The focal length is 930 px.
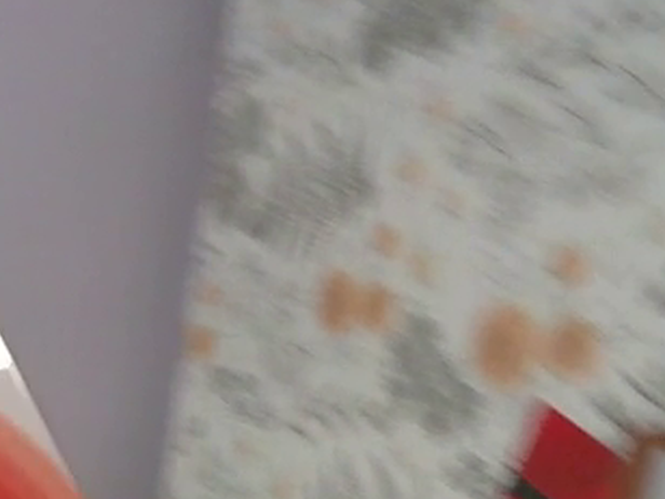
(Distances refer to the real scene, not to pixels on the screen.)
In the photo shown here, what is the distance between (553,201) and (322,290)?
0.615 ft

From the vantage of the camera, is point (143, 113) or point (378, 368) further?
point (143, 113)

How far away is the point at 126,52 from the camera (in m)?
0.759

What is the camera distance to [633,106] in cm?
42.0

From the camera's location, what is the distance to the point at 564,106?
1.483 feet

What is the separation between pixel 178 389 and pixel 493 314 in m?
0.357

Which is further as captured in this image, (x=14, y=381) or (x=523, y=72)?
(x=523, y=72)

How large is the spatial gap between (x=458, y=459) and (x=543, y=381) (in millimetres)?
66

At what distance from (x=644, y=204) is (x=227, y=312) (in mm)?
361

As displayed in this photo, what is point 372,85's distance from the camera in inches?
22.89

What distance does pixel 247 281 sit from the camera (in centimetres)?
67.5

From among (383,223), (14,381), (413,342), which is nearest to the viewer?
(14,381)

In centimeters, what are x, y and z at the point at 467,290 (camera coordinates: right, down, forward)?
(6.8, 2.2, 48.7)

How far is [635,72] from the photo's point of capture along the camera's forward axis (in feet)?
1.384

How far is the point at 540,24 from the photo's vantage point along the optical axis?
0.473 metres

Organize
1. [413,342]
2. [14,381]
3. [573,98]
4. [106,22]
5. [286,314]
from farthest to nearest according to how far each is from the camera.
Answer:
[106,22]
[286,314]
[413,342]
[573,98]
[14,381]

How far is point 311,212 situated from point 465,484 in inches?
8.82

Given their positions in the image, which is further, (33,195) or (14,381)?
(33,195)

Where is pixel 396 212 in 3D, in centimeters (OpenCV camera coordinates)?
(3.5, -2.0, 54.3)

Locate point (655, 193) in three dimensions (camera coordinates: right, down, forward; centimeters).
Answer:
(13.2, -2.2, 40.3)

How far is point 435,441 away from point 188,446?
0.288 meters

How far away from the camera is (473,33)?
0.514 meters

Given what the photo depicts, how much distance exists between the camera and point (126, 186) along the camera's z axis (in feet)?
2.517
